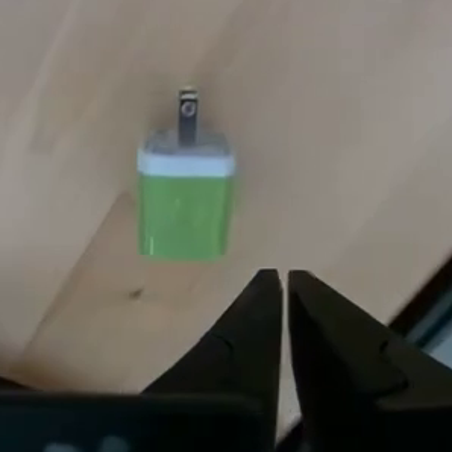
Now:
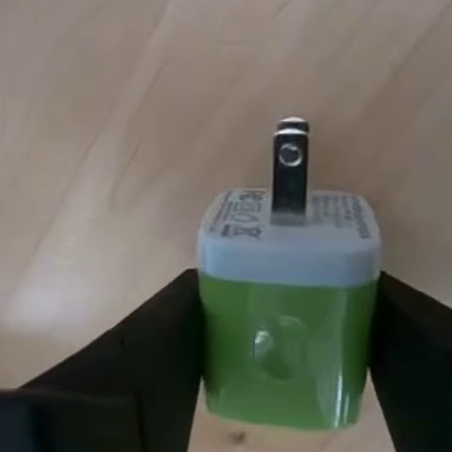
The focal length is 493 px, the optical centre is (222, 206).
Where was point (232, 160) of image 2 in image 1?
[116, 114]
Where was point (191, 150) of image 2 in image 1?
[89, 110]
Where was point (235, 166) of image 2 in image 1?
[119, 118]
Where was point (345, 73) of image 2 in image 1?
[181, 58]
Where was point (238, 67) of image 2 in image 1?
[116, 55]
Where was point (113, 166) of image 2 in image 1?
[33, 125]
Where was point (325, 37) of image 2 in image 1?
[168, 36]
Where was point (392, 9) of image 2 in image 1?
[204, 20]
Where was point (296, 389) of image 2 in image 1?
[174, 239]
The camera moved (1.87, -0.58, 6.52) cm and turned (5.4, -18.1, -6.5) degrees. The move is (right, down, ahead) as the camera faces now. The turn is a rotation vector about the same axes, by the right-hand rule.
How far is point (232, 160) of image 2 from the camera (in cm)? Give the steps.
Match in image 1: (116, 114)
Lens distortion: small
Corrected for the turn = (116, 114) rotated by (-5.4, 18.1, 6.5) degrees = (282, 160)
Parallax in x = 282 − 232 = 50 px
Pixels from centre = 282 − 222 = 60 px
Depth = (focal length × move right − pixels from centre × move ahead) ÷ parallax = (493 × 1.87 − 60 × 6.52) ÷ 50 = (921.91 − 391.2) ÷ 50 = 530.71 ÷ 50 = 10.6 cm
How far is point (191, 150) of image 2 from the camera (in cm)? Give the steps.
Match in image 1: (89, 110)
Lens distortion: small
Corrected for the turn = (89, 110) rotated by (-5.4, 18.1, 6.5) degrees = (257, 155)
Parallax in x = 257 − 191 = 66 px
Pixels from centre = 257 − 222 = 35 px
Depth = (focal length × move right − pixels from centre × move ahead) ÷ parallax = (493 × 1.87 − 35 × 6.52) ÷ 66 = (921.91 − 228.2) ÷ 66 = 693.71 ÷ 66 = 10.5 cm
